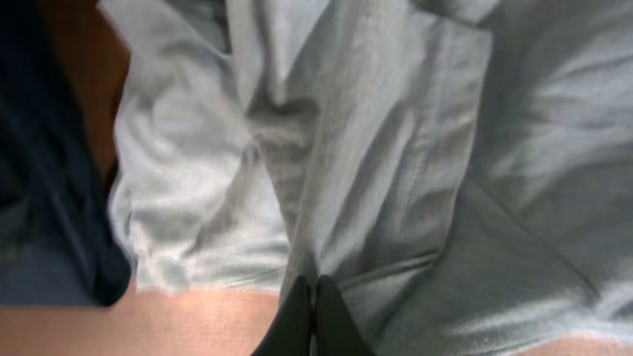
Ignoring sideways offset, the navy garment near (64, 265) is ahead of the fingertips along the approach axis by 3 inches.
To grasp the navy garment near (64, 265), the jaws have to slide left.
